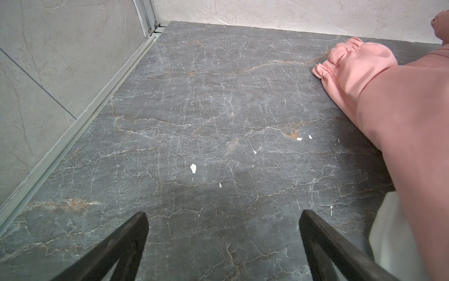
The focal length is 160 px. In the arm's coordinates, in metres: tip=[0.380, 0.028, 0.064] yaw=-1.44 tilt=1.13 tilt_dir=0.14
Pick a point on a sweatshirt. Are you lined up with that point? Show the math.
Sweatshirt: pixel (400, 109)
Going straight down, the gripper lands at: (223, 237)
Error right in the image ≈ 0.146 m
Error up in the image ≈ 0.075 m
Image right, in the arm's axes = (cos(yaw), sin(yaw)) = (cos(-1.44), sin(-1.44)) = (0.130, -0.991)
Image up, in the arm's axes = (-sin(yaw), cos(yaw)) = (0.991, 0.130)
Move = error right × image right + error up × image up = 0.146 × (0.130, -0.991) + 0.075 × (0.991, 0.130) = (0.093, -0.135) m
Goal = tip + move = (0.380, 0.028) + (0.093, -0.135) = (0.473, -0.107) m
Length of the move = √(0.093² + (-0.135)²) = 0.164 m
Lined up (within 0.02 m)? 0.164 ≥ 0.02, so no
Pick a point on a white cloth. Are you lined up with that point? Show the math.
White cloth: pixel (389, 231)
Going straight down, the gripper lands at: (223, 237)
Error right in the image ≈ 0.129 m
Error up in the image ≈ 0.000 m
Image right, in the arm's axes = (cos(yaw), sin(yaw)) = (cos(-1.44), sin(-1.44)) = (0.130, -0.991)
Image up, in the arm's axes = (-sin(yaw), cos(yaw)) = (0.991, 0.130)
Move = error right × image right + error up × image up = 0.129 × (0.130, -0.991) + 0.000 × (0.991, 0.130) = (0.017, -0.128) m
Goal = tip + move = (0.380, 0.028) + (0.017, -0.128) = (0.397, -0.100) m
Length of the move = √(0.017² + (-0.128)²) = 0.129 m
Lined up (within 0.02 m)? 0.129 ≥ 0.02, so no
